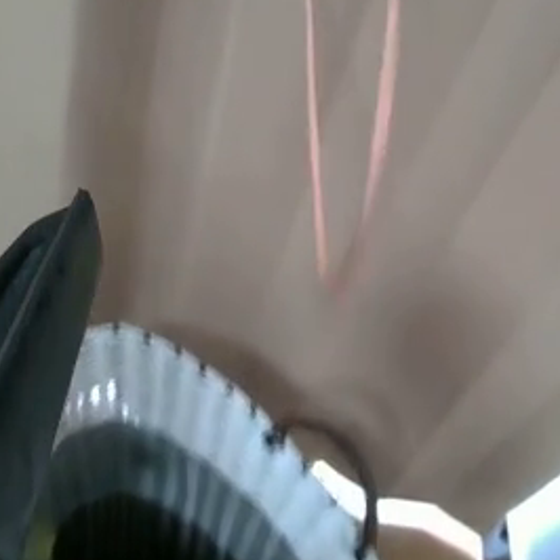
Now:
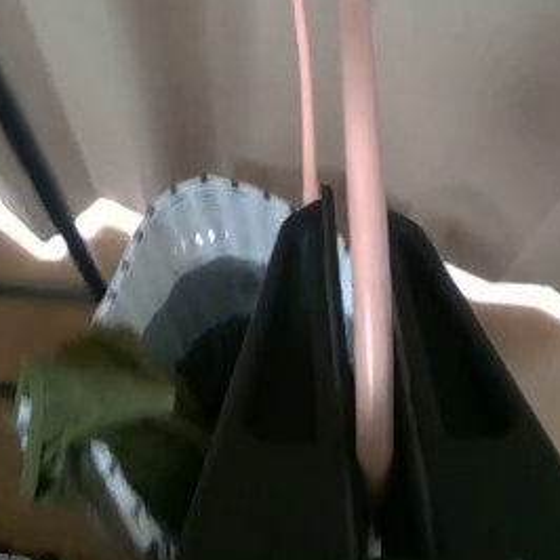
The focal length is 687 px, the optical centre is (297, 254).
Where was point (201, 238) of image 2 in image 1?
[98, 395]
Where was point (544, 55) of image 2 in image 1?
[445, 261]
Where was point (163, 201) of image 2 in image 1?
hidden
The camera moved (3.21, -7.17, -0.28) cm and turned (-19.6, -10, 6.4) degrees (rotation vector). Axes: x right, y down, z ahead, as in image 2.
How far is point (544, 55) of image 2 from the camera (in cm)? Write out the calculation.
Match in image 1: (445, 261)
Lens distortion: small
With the camera's turn undone = (445, 261) rotated by (19.6, 10, -6.4) degrees = (578, -16)
Shift in y = -16 - 55 = -71 px
Pixels from centre = -16 - 254 = -270 px
Depth = (focal length · move down - pixels from centre · move ahead) / shift = (687 · (-7.17) - (-270) · (-0.28)) / (-71) = (-4925.79 - 75.6) / (-71) = -5001.39 / (-71) = 70.4 cm
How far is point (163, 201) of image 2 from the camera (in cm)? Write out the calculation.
Match in image 1: hidden, so can't triangulate
Estimated depth ≈ 76.4 cm
